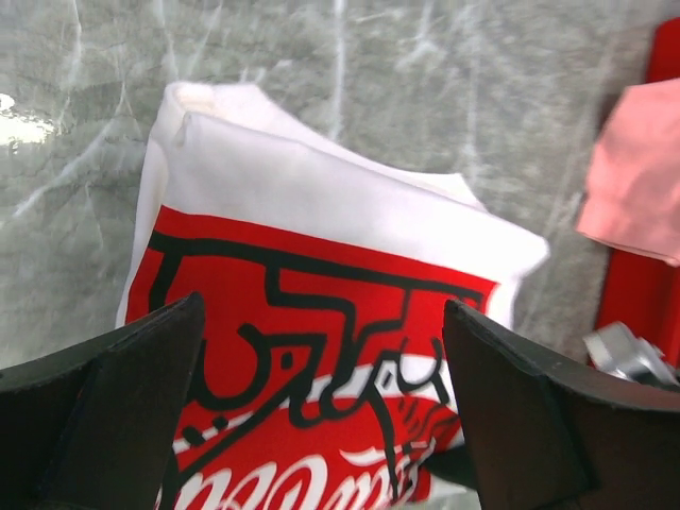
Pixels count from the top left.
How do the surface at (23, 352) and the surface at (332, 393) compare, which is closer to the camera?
The surface at (23, 352).
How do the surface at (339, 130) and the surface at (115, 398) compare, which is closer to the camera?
The surface at (115, 398).
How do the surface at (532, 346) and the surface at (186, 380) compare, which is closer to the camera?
The surface at (532, 346).
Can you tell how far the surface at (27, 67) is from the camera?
0.155 metres.
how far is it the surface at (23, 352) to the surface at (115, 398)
0.115 metres.
